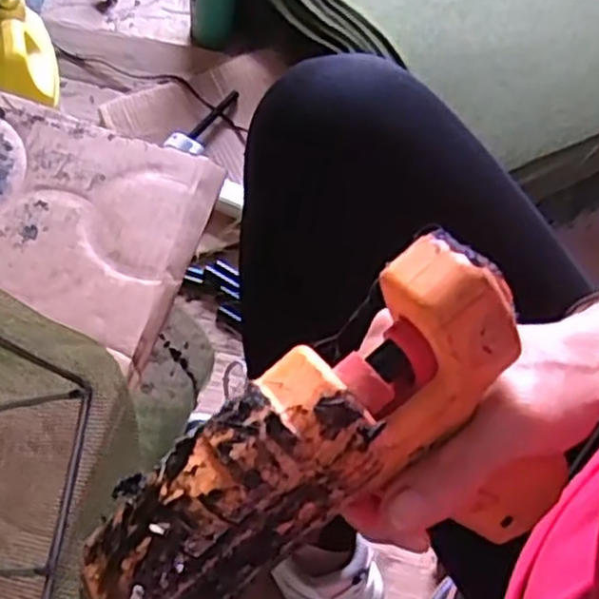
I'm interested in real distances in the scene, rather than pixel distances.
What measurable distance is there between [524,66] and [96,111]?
0.532 metres

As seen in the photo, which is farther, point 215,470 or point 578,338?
point 578,338

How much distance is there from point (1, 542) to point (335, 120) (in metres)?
0.321

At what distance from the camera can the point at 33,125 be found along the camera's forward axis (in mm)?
540

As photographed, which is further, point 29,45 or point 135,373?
point 29,45

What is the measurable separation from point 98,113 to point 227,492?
85.5 centimetres

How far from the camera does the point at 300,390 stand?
223 mm

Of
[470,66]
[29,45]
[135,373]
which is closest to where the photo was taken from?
[135,373]

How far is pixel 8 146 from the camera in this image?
0.530 m

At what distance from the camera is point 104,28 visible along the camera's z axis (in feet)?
3.520

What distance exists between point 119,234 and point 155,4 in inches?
28.94

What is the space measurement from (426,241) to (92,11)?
99.6cm

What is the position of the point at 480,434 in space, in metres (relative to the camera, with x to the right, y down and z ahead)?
(0.058, 0.044, 0.251)

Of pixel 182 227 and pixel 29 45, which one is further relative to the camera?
pixel 29 45

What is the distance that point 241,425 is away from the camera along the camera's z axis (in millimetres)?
220

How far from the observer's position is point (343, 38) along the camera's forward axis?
948 millimetres

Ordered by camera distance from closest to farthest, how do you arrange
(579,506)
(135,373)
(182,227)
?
(579,506)
(135,373)
(182,227)

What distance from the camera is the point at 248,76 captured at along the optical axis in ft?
3.355

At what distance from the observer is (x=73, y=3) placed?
1085 millimetres

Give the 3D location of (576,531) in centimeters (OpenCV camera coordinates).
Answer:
(13.8, 11.8, 39.5)

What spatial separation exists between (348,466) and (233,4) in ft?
3.116

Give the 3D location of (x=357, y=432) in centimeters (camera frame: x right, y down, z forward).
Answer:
(1.6, 3.9, 22.3)

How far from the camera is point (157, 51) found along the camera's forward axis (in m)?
1.034
